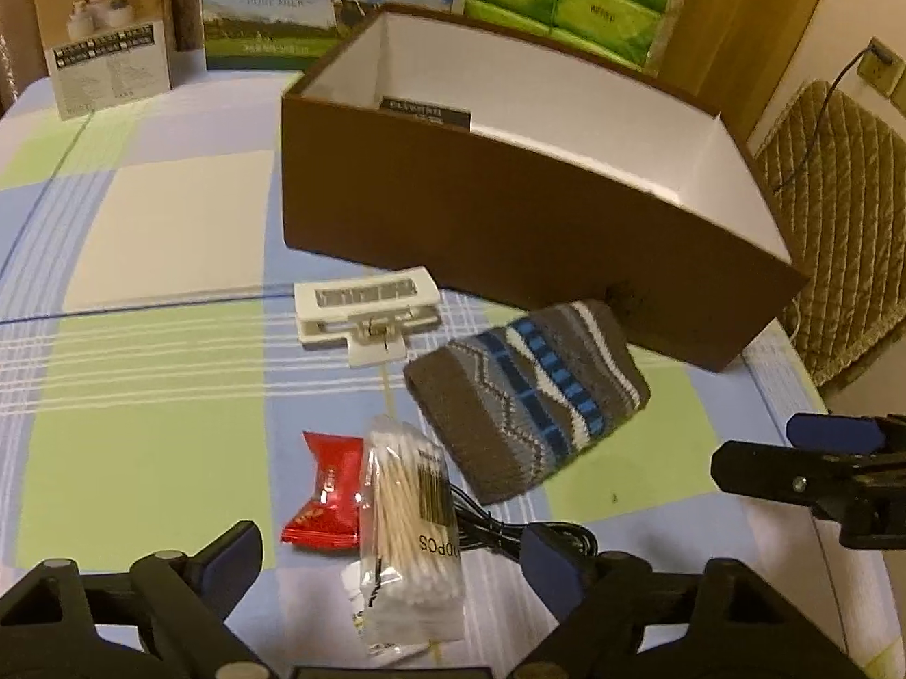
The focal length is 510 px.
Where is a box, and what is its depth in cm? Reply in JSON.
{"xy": [586, 179], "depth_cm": 24.0}
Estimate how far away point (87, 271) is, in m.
0.312
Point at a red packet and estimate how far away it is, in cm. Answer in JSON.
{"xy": [324, 525], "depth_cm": 22.7}
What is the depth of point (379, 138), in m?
0.251
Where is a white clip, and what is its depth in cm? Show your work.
Location: (370, 312)
Edges: (297, 329), (436, 310)
Apparent span = √((436 − 297)² + (329 − 310)²) = 140 px
Physical span ≈ 8.5 cm
Distance from the camera = focal length × physical span ÷ apparent span = 510 × 8.5 ÷ 140 = 31.0 cm
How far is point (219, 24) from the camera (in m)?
0.423
